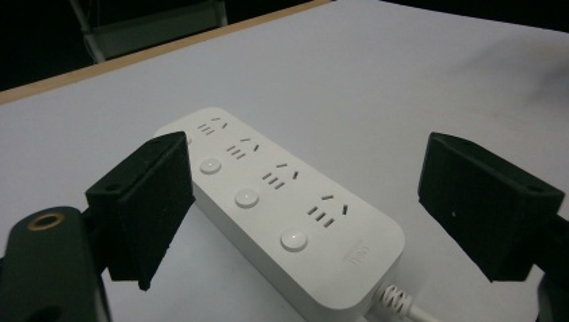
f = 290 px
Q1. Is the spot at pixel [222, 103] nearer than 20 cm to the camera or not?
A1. No.

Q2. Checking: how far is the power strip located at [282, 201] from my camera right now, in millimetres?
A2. 180 mm.

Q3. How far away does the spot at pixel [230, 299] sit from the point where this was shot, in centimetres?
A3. 16.6 cm.

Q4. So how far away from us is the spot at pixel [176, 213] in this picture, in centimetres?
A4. 9.1 cm.

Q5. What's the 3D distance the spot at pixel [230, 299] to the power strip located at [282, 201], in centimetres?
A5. 6.4 cm.

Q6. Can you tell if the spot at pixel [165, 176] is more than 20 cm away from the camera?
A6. No.

